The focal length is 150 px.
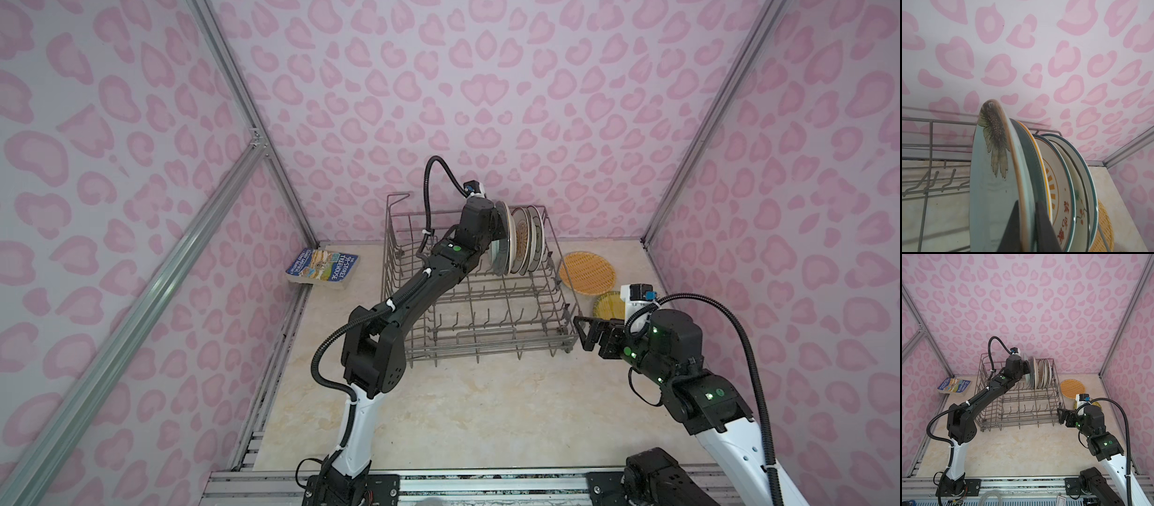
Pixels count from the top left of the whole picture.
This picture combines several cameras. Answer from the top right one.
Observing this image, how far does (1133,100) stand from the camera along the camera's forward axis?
39.7 cm

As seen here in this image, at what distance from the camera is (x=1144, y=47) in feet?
0.945

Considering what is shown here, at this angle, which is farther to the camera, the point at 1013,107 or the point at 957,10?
the point at 1013,107

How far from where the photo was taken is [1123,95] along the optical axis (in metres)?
0.376

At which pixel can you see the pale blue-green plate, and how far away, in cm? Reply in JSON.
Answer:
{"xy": [996, 175], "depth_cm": 17.3}

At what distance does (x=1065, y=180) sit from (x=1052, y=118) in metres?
0.202

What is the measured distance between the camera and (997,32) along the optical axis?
0.725 feet

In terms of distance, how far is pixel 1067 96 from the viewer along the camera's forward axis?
1.125 feet

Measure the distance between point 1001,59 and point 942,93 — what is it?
0.414 feet

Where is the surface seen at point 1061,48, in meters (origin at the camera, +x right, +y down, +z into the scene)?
(0.059, -0.127, 0.259)

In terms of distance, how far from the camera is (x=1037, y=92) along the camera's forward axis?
317 millimetres

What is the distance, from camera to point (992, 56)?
246 millimetres

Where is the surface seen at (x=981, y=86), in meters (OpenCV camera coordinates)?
(-0.088, -0.069, 0.281)

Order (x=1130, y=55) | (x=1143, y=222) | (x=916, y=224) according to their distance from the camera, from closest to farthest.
(x=916, y=224) < (x=1130, y=55) < (x=1143, y=222)

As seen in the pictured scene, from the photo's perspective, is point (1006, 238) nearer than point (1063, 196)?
Yes

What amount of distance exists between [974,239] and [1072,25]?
0.317m

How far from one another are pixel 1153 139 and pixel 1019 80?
0.527m

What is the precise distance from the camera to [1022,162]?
8.0cm
